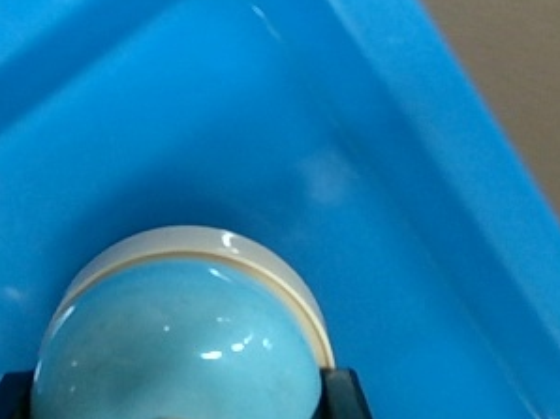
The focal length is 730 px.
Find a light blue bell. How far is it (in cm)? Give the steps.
Pixel: (186, 359)
Endpoints: (32, 382), (319, 401)
Size in pixels = sqrt((319 - 32)^2 + (401 - 382)^2) = 288 px
Physical size: about 5.4 cm
Depth = focal length * physical size / size in pixels = 730 * 5.4 / 288 = 13.7 cm
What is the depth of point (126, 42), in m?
0.159
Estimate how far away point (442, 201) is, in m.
0.147
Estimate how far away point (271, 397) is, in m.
0.129
